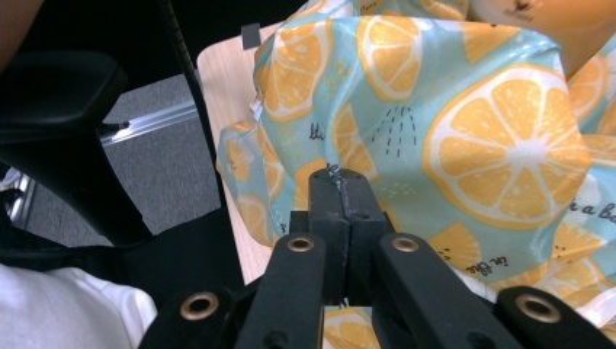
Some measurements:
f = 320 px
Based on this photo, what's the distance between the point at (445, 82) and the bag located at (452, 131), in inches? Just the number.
0.6

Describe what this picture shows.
A black gripper is over a crumpled light blue material printed with orange slices, lying on a light wood-coloured table, with part of a black chair and grey carpet to the left.

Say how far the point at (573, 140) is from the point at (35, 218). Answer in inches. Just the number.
55.3

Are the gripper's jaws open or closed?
closed, or nearly so

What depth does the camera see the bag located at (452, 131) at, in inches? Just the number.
3.6

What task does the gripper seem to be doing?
It seems to be handling or reaching for the patterned material on the table.

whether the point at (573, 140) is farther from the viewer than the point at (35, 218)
no

